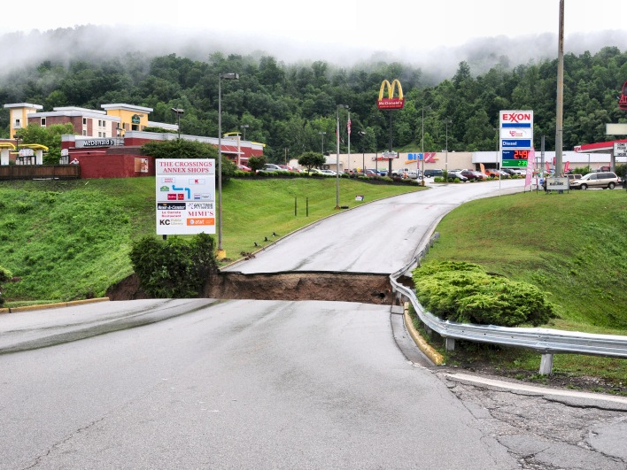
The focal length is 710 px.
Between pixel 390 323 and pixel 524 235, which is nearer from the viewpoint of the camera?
pixel 390 323

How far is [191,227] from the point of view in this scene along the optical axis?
1321 inches

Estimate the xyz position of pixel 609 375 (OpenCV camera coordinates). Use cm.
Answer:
(450, 214, 1086)

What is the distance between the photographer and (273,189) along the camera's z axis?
6730cm

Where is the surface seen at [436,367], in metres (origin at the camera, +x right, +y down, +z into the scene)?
(2.12, 2.30, 12.36)

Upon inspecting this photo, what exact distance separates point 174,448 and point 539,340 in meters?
6.09

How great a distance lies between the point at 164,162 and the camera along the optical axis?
33.1 meters

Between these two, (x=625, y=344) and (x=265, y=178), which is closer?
(x=625, y=344)

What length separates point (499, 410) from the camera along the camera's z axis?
9.28m

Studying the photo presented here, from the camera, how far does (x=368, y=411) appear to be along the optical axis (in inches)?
358

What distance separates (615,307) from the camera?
2764cm

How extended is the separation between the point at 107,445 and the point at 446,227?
36812 millimetres

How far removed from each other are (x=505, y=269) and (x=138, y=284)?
15313 millimetres

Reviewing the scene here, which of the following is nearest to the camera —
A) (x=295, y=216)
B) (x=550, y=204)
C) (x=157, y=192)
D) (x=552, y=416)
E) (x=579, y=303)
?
(x=552, y=416)

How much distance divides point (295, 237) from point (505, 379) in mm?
31410

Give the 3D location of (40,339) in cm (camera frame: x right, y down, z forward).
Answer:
(-603, 231, 1575)

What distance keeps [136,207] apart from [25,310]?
96.6 ft

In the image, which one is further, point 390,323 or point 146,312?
point 146,312

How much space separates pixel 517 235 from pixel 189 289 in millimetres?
17440

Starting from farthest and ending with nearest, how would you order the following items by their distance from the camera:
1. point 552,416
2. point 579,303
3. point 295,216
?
point 295,216, point 579,303, point 552,416

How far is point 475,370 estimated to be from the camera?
12.0 metres

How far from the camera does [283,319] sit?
20013 millimetres

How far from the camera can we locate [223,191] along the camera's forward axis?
6191 centimetres
